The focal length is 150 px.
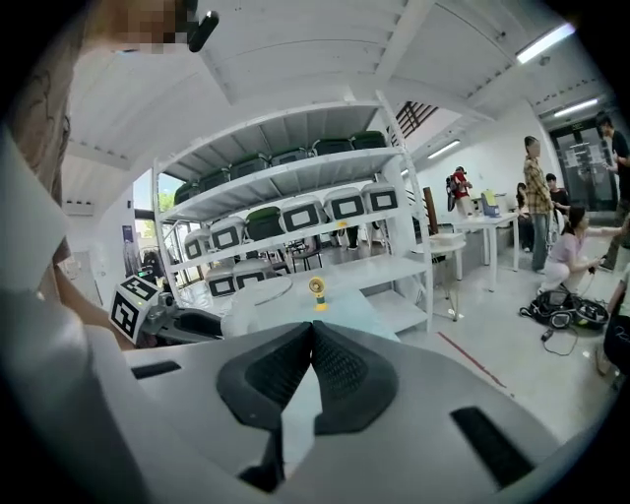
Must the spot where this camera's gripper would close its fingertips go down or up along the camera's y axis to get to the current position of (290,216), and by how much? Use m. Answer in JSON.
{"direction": "up", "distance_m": 0.291}

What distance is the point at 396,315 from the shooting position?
1140 mm

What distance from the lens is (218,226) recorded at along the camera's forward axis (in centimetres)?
104.6

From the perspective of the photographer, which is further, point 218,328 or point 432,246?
point 432,246

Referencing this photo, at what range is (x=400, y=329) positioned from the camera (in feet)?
3.310

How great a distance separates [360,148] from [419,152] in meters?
4.257

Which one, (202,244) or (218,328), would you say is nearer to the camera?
(218,328)

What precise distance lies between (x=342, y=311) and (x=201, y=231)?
125.7 cm

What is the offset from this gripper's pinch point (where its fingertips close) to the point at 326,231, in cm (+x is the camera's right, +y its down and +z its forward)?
(6.7, -16.3, 80.4)

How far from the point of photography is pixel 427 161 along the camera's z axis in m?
3.736

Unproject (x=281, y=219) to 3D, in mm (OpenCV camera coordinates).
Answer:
(-257, -222, 1048)

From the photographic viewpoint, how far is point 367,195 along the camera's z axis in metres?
1.107

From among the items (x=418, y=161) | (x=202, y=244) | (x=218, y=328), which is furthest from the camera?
(x=418, y=161)

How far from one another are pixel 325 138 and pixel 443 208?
190.05 inches

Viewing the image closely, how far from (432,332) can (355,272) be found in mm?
872

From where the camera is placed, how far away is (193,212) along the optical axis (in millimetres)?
1081

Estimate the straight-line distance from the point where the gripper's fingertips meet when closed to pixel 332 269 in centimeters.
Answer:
131.2

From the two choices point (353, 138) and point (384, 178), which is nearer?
point (353, 138)

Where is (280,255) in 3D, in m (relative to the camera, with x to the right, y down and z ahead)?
(-0.609, 0.097, 2.436)

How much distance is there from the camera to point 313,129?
1.092m

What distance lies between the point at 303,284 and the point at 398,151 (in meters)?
1.192

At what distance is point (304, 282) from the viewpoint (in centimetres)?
114.9

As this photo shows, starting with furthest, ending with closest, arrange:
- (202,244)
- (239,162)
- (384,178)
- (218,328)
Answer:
(384,178)
(202,244)
(239,162)
(218,328)

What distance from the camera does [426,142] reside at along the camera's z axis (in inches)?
110.39

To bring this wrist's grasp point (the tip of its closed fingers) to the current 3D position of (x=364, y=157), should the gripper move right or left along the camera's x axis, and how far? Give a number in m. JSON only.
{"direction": "right", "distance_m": 0.333}

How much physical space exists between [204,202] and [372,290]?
186.4 centimetres

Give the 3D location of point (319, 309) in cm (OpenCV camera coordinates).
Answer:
(1.3, 28.6, 68.0)
